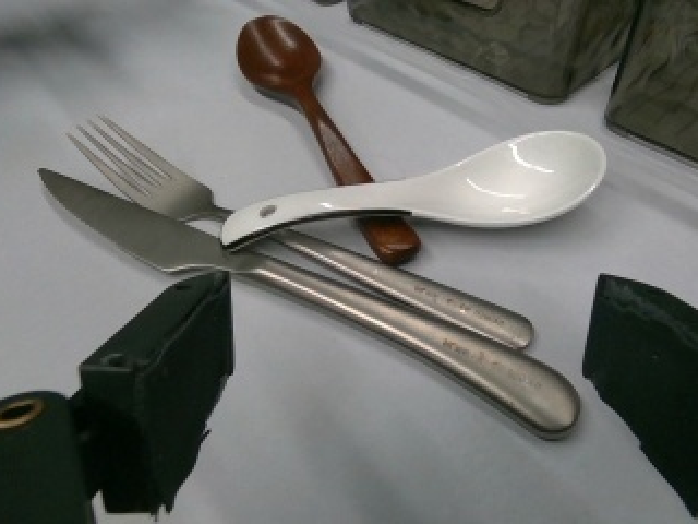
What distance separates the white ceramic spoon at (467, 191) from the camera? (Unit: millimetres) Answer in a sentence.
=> The z-distance from the camera to the white ceramic spoon at (467, 191) is 165 mm.
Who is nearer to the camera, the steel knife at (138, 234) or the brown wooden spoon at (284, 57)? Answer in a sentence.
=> Checking the steel knife at (138, 234) against the brown wooden spoon at (284, 57), the one with less depth is the steel knife.
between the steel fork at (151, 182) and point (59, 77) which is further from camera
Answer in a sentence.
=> Between point (59, 77) and the steel fork at (151, 182), the one that lies farther from the camera is point (59, 77).
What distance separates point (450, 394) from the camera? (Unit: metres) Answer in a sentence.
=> The depth of point (450, 394) is 0.130 m.
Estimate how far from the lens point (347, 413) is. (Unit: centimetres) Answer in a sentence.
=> Seen from the camera, point (347, 413) lies at a depth of 13.0 cm.
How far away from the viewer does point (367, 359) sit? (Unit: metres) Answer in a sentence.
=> Point (367, 359) sits 0.140 m from the camera.
